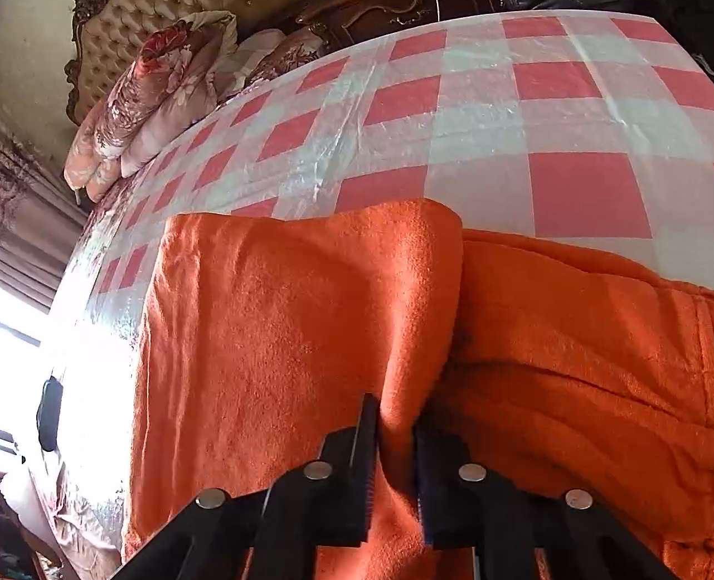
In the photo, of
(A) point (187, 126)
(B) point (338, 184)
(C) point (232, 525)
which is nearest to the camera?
(C) point (232, 525)

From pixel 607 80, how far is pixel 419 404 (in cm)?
23.7

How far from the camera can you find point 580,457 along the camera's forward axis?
0.08 metres

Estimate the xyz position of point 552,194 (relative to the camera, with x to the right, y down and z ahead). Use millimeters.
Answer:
(91, -48, 140)

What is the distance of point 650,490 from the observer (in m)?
0.07

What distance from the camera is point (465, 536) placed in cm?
5.6

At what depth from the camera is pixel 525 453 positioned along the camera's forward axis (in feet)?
0.31

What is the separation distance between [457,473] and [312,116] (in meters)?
0.30

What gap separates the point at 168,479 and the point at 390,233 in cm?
19.2

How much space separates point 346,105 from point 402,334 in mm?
234

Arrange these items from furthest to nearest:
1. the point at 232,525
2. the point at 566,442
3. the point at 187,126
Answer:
the point at 187,126 > the point at 566,442 > the point at 232,525

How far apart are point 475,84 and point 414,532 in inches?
10.28

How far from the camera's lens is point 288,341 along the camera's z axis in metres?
0.15

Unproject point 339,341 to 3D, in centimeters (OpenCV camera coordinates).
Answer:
(-0.7, 2.1, 14.0)

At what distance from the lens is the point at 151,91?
82.9 cm

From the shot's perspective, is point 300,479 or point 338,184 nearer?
point 300,479

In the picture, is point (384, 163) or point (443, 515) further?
point (384, 163)

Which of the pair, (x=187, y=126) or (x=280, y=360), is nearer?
(x=280, y=360)

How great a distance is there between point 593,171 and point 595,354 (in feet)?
0.32

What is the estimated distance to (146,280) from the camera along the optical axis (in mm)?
318

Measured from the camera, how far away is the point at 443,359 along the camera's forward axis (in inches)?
4.18

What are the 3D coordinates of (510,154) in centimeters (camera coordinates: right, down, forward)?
(8.0, -7.5, 16.2)

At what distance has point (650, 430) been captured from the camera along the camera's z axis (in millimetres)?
75
